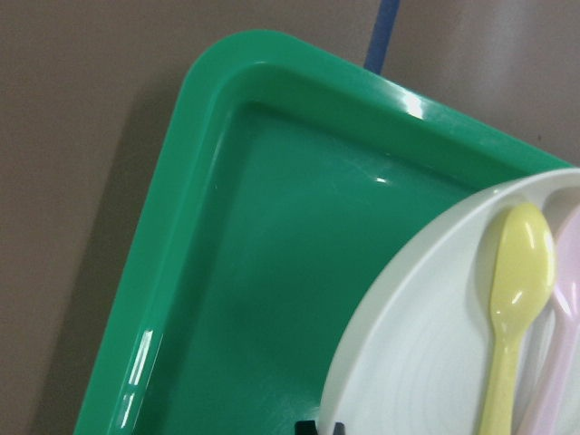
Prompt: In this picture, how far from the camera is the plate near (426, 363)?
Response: roughly 16.3 cm

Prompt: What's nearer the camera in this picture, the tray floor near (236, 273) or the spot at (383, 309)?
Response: the spot at (383, 309)

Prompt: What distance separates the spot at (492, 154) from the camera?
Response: roughly 21.3 cm

